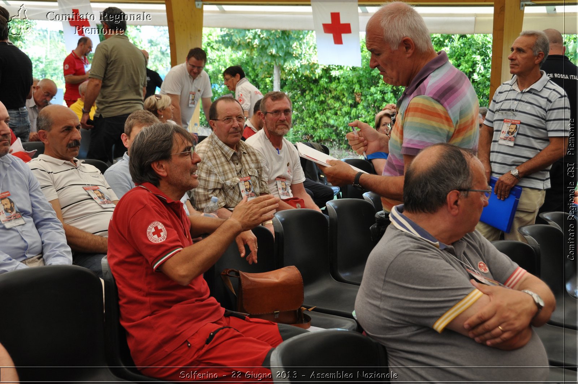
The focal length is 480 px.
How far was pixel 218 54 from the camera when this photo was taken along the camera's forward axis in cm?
1289

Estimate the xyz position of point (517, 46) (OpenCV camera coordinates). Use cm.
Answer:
(159, -102, 338)

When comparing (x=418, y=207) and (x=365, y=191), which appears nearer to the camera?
(x=418, y=207)

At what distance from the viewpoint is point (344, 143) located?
12547mm

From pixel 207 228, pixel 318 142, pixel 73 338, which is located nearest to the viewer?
pixel 73 338

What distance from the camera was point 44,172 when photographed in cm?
277

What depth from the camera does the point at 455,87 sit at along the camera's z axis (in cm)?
192

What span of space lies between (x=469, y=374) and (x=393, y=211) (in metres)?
0.51

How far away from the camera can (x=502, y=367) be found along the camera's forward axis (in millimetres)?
1347

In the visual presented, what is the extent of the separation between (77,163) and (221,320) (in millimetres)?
1632

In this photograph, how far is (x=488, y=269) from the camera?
64.0 inches

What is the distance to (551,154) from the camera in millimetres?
3244

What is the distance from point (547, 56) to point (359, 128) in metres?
2.06

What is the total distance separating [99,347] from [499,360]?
1.38m

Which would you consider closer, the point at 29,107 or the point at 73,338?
the point at 73,338

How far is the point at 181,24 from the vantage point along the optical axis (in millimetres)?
7293

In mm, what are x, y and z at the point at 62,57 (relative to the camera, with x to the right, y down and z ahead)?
(-5611, -3317, 12000)

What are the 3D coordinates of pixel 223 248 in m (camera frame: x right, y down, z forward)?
(-0.24, 0.21, 1.75)

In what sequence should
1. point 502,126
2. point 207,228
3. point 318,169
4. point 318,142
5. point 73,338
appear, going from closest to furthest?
point 73,338, point 207,228, point 502,126, point 318,169, point 318,142

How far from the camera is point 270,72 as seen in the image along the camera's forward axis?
12.7m

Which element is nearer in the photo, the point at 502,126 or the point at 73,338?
the point at 73,338

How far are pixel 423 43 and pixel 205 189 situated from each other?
5.89 ft

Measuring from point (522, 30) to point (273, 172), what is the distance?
154 inches
